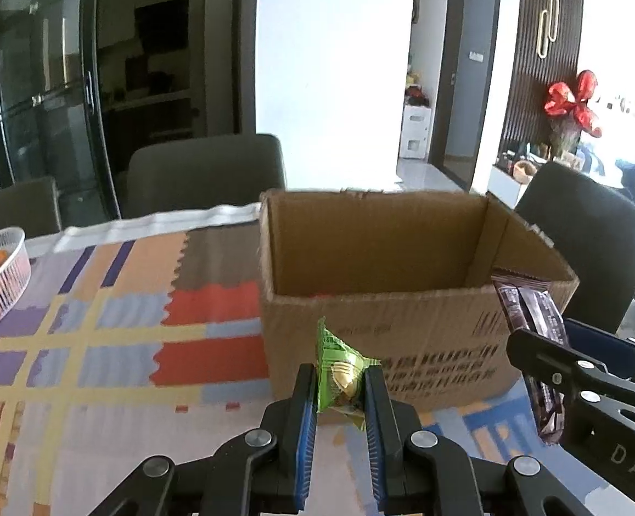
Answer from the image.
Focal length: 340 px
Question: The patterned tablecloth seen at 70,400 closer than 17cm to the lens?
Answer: no

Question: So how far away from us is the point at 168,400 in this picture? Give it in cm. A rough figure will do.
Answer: 28cm

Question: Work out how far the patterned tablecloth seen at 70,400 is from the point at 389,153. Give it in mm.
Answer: 1407mm

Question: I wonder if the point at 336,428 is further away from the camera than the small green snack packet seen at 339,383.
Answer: yes

